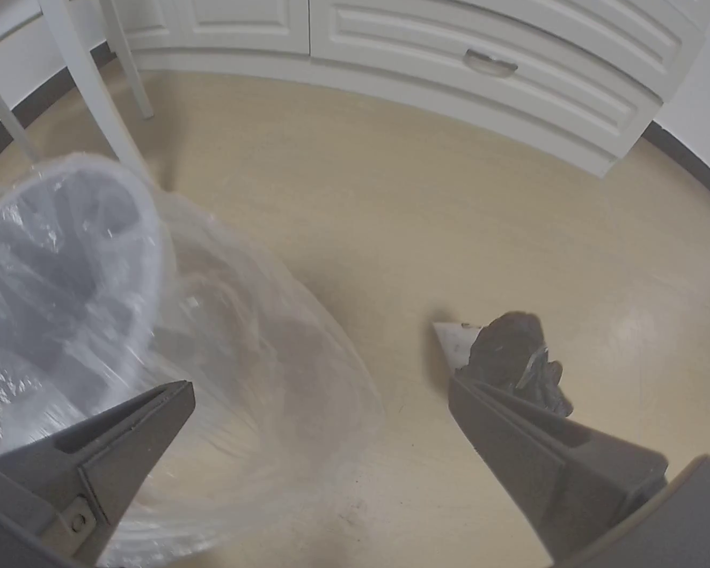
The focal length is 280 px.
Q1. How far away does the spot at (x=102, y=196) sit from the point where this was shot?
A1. about 14.5 cm

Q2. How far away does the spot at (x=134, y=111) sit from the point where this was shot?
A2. about 50.9 cm

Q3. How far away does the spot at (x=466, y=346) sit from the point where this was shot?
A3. about 31.0 cm

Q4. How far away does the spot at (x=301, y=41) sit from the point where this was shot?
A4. about 49.1 cm

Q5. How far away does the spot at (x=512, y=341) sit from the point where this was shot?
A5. about 21.7 cm

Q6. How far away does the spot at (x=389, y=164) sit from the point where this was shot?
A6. about 48.9 cm

